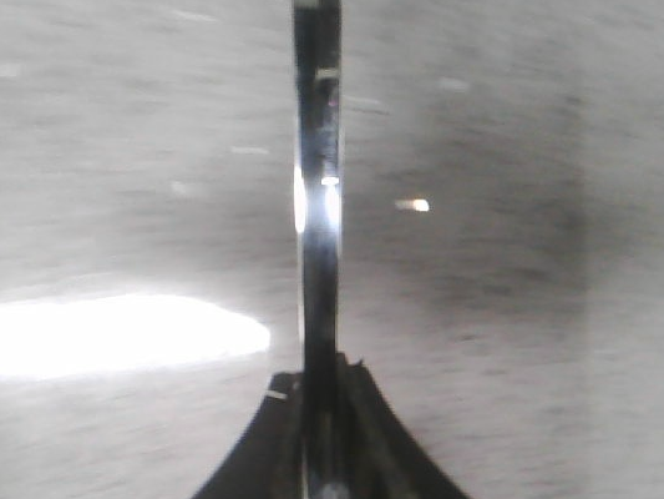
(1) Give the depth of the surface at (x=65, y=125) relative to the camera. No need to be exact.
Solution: roughly 18 centimeters
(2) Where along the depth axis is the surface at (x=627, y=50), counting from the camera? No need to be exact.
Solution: roughly 18 centimeters
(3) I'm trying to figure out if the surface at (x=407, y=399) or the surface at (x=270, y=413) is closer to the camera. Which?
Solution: the surface at (x=270, y=413)
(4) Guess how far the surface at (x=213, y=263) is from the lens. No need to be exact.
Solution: roughly 19 centimeters
